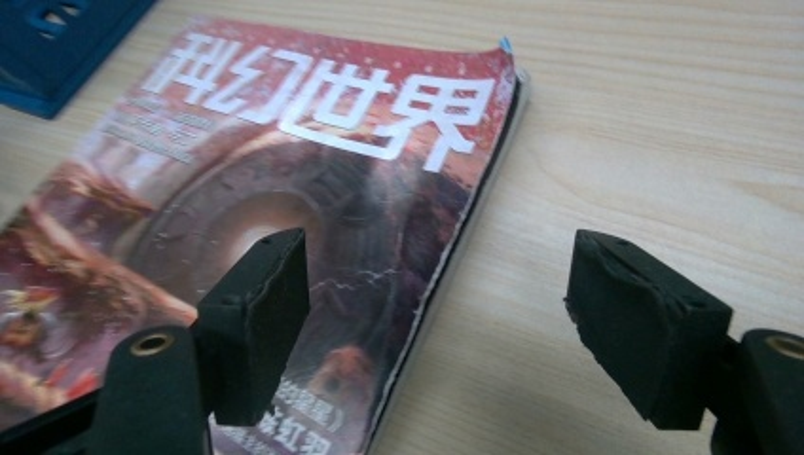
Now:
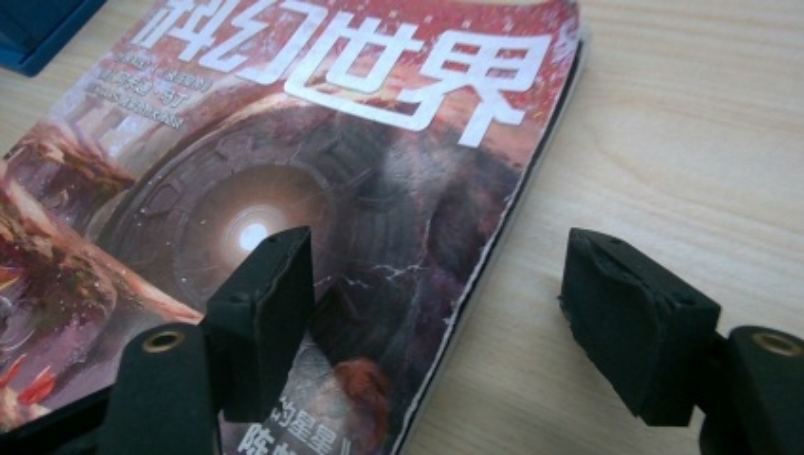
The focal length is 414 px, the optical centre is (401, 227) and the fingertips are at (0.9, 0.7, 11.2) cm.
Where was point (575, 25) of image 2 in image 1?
[511, 71]
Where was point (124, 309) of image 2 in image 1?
[150, 318]
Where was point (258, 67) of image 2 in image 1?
[256, 109]
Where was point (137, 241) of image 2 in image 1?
[159, 261]
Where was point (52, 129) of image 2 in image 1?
[75, 167]
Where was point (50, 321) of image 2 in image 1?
[86, 331]
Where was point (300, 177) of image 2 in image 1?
[295, 201]
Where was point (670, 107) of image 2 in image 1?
[596, 132]
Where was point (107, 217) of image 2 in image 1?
[130, 241]
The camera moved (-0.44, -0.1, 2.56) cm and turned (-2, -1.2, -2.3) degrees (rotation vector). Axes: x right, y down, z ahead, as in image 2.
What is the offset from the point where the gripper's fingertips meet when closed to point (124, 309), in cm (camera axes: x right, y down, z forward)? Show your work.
In image 1: (150, 318)
Lens distortion: small
Corrected for the turn = (150, 318) rotated by (2, 1.2, 2.3) degrees = (160, 292)
Parallax in x = 160 - 124 = 36 px
Pixels from centre = 160 - 401 = -241 px
Depth = (focal length * move right - pixels from centre * move ahead) / parallax = (414 * (-0.44) - (-241) * 2.56) / 36 = (-182.16 - (-616.96)) / 36 = 434.8 / 36 = 12.1 cm
Right of the camera = (x - centre x) * depth / focal length = (124 - 401) * 12.1 / 414 = -8.1 cm
Down from the camera = (y - centre y) * depth / focal length = (309 - 227) * 12.1 / 414 = 2.4 cm
Offset = (right, down, depth) - fingertips = (-8.1, 2.4, 12.1) - (0.9, 0.7, 11.2) = (-9.0, 1.7, 0.9) cm
Between the fingers? no
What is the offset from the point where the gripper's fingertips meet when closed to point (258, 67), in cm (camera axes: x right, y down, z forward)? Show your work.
In image 1: (256, 109)
Lens distortion: small
Corrected for the turn = (256, 109) rotated by (2, 1.2, 2.3) degrees = (269, 88)
Parallax in y = 88 - 67 = 21 px
Pixels from centre = 88 - 227 = -139 px
Depth = (focal length * move down - pixels from centre * move ahead) / parallax = (414 * (-0.1) - (-139) * 2.56) / 21 = (-41.4 - (-355.84)) / 21 = 314.44 / 21 = 15.0 cm
Right of the camera = (x - centre x) * depth / focal length = (258 - 401) * 15.0 / 414 = -5.2 cm
Down from the camera = (y - centre y) * depth / focal length = (67 - 227) * 15.0 / 414 = -5.8 cm
Offset = (right, down, depth) - fingertips = (-5.2, -5.8, 15.0) - (0.9, 0.7, 11.2) = (-6.1, -6.5, 3.8) cm
Between the fingers? no
